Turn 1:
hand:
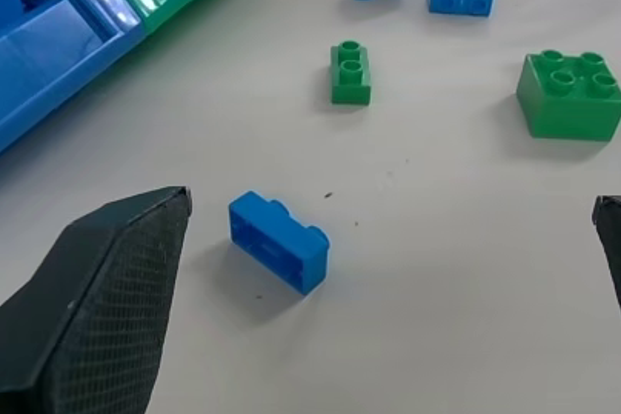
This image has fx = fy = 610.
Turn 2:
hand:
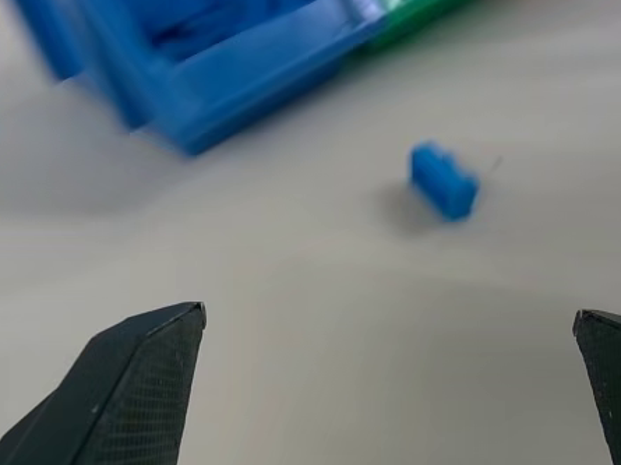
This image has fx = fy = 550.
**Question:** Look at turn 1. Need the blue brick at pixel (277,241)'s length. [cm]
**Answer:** 3.4 centimeters.

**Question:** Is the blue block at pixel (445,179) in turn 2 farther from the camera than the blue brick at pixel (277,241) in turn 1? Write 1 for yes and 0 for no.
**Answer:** 1

